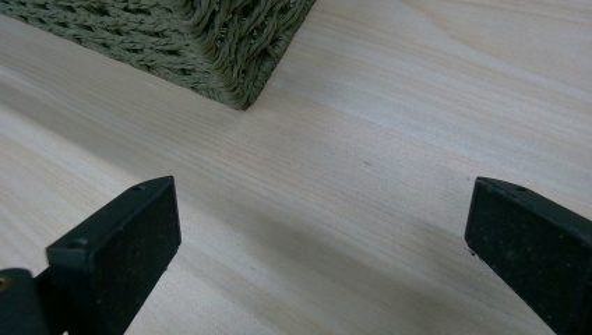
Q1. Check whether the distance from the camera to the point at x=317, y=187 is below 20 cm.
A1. Yes.

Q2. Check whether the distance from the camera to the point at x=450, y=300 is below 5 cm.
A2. No.

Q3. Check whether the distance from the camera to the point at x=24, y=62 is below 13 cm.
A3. No.

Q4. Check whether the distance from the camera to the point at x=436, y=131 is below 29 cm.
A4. Yes.

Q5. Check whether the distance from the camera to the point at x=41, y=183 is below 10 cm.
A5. No.

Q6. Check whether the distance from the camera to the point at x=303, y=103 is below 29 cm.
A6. Yes.

